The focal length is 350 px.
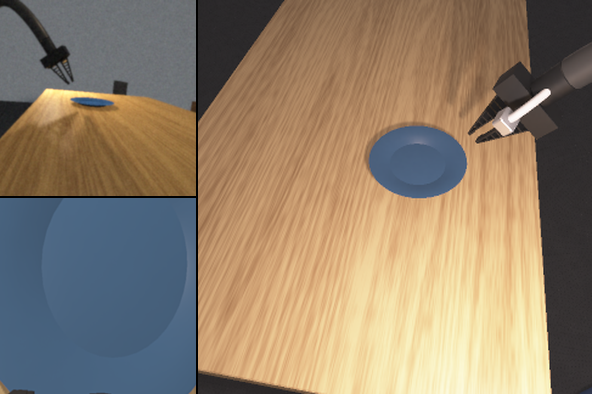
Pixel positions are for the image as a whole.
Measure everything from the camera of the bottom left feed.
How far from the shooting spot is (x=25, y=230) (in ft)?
0.613

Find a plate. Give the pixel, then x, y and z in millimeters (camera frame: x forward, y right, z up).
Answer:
(101, 260), at (224, 2, 22)

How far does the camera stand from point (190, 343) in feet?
0.883

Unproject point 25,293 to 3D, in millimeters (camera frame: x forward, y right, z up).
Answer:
(190, -39, 1)

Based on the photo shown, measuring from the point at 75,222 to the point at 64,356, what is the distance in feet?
0.263

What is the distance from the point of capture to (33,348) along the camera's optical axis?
19.3 centimetres

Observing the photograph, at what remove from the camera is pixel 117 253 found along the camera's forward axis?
9.08 inches

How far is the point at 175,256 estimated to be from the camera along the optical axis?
26.3 centimetres

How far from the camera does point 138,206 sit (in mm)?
238

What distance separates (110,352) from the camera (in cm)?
23.4

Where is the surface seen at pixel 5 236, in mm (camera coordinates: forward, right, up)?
(178, -47, 30)

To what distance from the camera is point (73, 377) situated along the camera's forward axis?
0.211 metres
